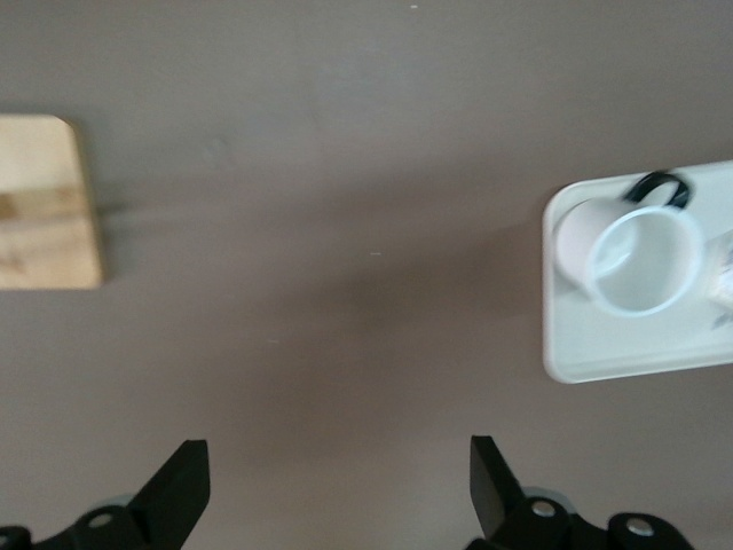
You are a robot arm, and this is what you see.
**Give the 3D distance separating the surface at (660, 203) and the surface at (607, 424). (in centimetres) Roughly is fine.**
26

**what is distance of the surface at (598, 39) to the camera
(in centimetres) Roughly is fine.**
39

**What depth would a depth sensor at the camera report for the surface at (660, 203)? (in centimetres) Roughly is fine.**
44

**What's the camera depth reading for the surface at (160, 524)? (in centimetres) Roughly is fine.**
12

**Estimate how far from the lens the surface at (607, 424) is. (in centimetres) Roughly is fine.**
52

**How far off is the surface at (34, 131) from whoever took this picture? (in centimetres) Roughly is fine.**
39

